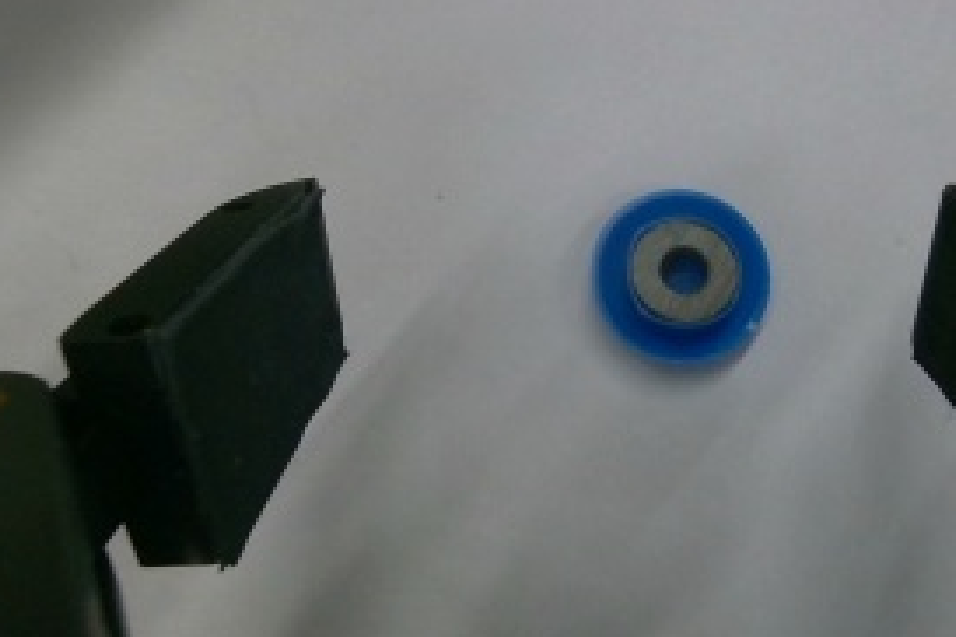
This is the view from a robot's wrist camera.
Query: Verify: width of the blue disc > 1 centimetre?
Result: Yep.
